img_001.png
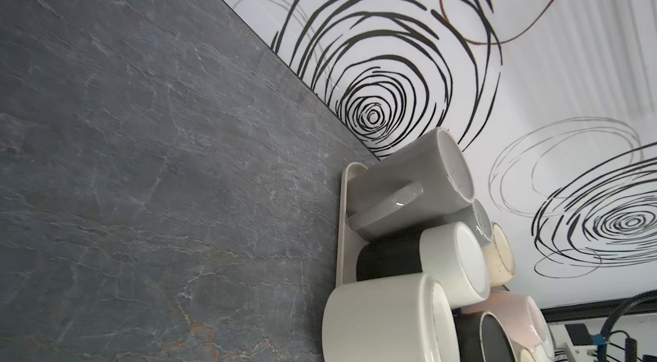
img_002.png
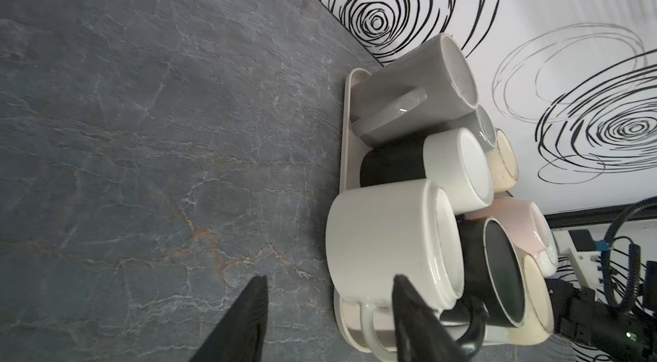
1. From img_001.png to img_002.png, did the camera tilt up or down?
Down
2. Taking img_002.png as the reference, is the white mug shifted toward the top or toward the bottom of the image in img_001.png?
Toward the bottom
